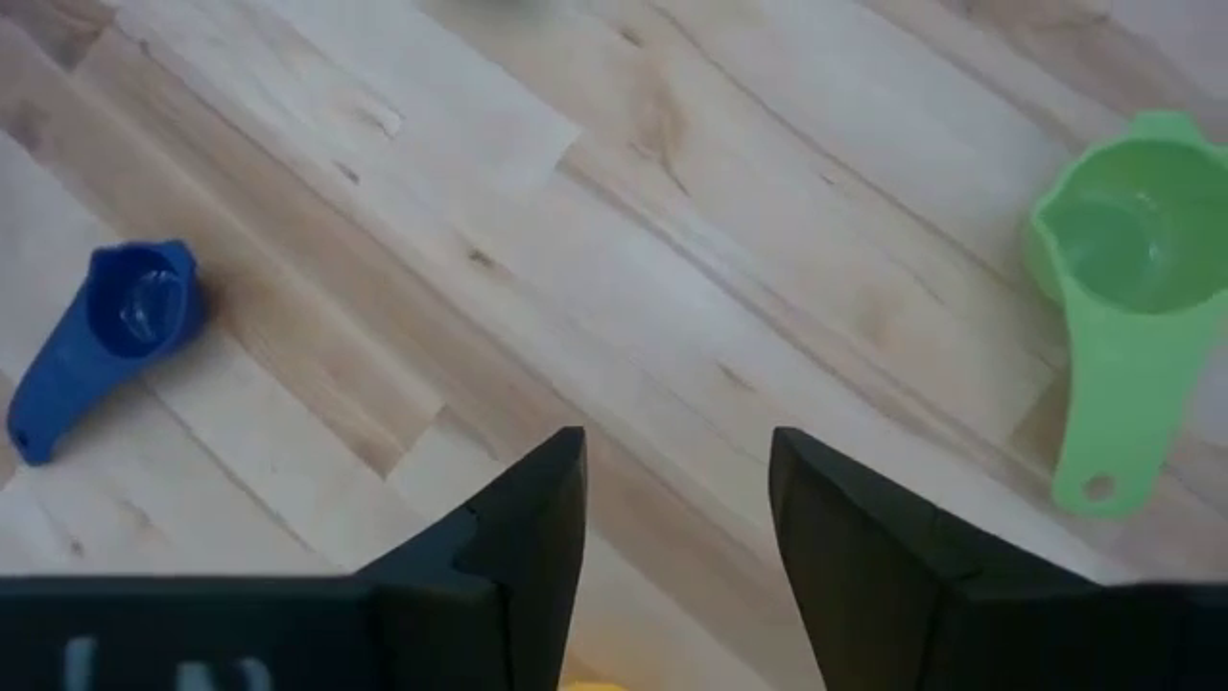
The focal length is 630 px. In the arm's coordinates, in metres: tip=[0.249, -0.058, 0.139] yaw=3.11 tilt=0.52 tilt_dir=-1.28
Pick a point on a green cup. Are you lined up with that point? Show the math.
Green cup: pixel (1123, 250)
Where the gripper would land: (717, 446)
Error right in the picture ≈ 0.154 m
Error up in the picture ≈ 0.075 m
Picture right, in the arm's axes = (cos(yaw), sin(yaw)) = (cos(3.11), sin(3.11)) = (-1.000, 0.032)
Picture up, in the arm's axes = (-sin(yaw), cos(yaw)) = (-0.032, -1.000)
Move = error right * picture right + error up * picture up = 0.154 * (-1.000, 0.032) + 0.075 * (-0.032, -1.000) = (-0.156, -0.070) m
Target = tip + move = (0.249, -0.058) + (-0.156, -0.070) = (0.093, -0.128) m
Distance to move = sqrt((-0.156)^2 + (-0.070)^2) = 0.171 m
Lined up (within 0.02 m)? 0.171 >= 0.02, so no
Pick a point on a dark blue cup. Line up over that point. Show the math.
Dark blue cup: pixel (108, 336)
Where the gripper would land: (717, 446)
Error right in the picture ≈ -0.266 m
Error up in the picture ≈ 0.045 m
Picture right, in the arm's axes = (cos(yaw), sin(yaw)) = (cos(3.11), sin(3.11)) = (-1.000, 0.032)
Picture up, in the arm's axes = (-sin(yaw), cos(yaw)) = (-0.032, -1.000)
Move = error right * picture right + error up * picture up = -0.266 * (-1.000, 0.032) + 0.045 * (-0.032, -1.000) = (0.265, -0.054) m
Target = tip + move = (0.249, -0.058) + (0.265, -0.054) = (0.514, -0.112) m
Distance to move = sqrt(0.265^2 + (-0.054)^2) = 0.270 m
Already lined up (within 0.02 m)? 0.270 >= 0.02, so no
